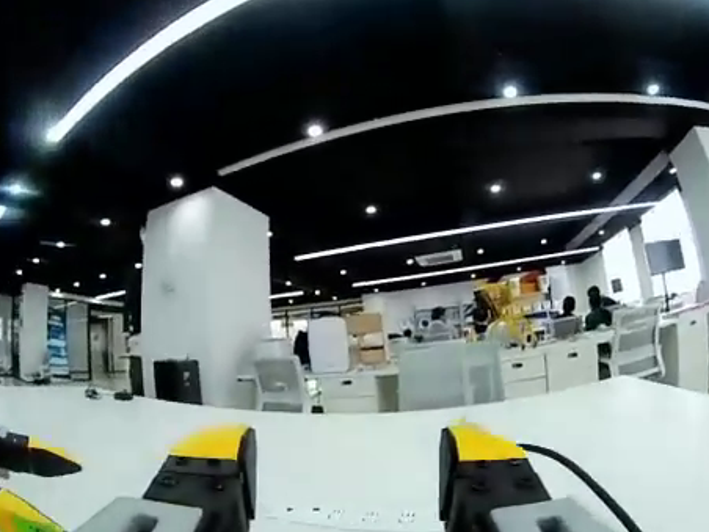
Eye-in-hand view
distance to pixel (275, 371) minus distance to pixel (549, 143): -0.67 metres
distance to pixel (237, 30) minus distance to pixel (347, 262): -3.63 metres
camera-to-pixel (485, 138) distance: 3.13 metres
